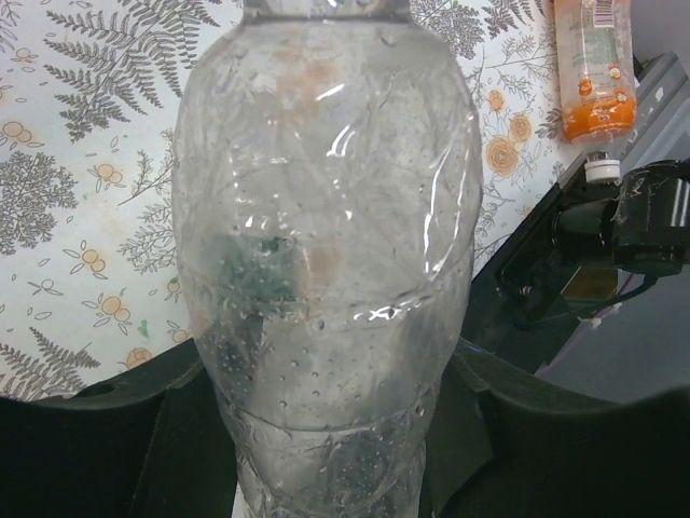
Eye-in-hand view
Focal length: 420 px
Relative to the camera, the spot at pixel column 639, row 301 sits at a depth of 19.3 inches.
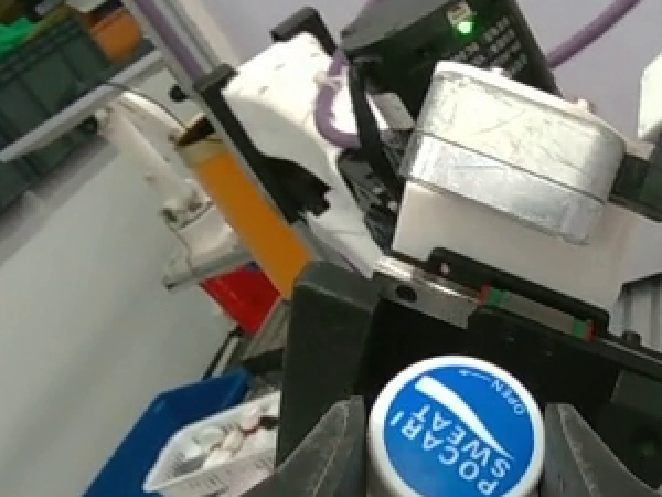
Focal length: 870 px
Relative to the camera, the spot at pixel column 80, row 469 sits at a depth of 104.2 inches.
